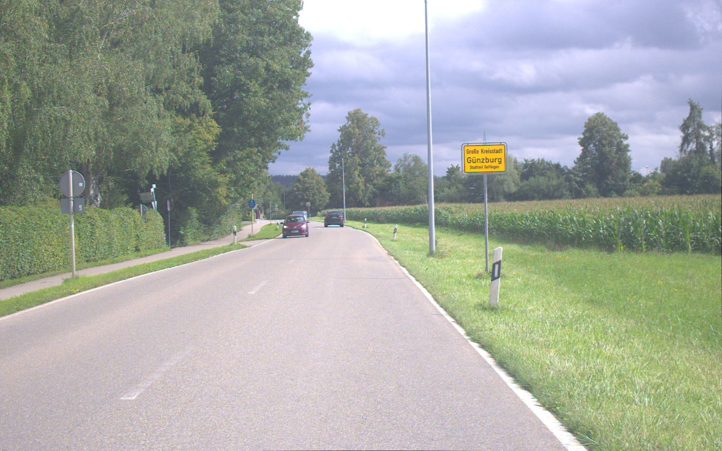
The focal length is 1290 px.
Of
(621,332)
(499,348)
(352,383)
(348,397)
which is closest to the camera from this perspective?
(348,397)

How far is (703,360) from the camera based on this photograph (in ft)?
45.5

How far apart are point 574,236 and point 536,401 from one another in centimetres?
4356

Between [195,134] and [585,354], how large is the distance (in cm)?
5878

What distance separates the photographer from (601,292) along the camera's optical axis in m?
22.6

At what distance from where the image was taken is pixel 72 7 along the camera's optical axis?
43482 mm

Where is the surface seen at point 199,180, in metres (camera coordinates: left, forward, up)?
(9.83, 79.63, 2.50)

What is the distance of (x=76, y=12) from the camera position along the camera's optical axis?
4343cm

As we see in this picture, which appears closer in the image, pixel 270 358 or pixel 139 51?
pixel 270 358

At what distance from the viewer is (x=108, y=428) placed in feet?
28.6

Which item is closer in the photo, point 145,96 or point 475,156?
point 475,156

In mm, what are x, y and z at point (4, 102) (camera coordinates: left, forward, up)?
(9899, 36022, 3298)

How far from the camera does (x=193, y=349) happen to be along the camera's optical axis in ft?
44.2

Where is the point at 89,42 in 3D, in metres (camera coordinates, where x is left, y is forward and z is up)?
(9.16, 43.80, 6.03)

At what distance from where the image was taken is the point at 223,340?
47.7ft

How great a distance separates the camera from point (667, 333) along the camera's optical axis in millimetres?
16478

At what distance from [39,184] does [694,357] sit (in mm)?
36325

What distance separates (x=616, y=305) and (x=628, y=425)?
12376 mm

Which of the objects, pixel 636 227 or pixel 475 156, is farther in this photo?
pixel 636 227

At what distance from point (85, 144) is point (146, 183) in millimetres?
31968

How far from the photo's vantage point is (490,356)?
13.2m

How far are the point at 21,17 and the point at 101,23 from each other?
13.8 metres

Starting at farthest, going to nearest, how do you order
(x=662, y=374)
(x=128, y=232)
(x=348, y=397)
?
(x=128, y=232) > (x=662, y=374) > (x=348, y=397)
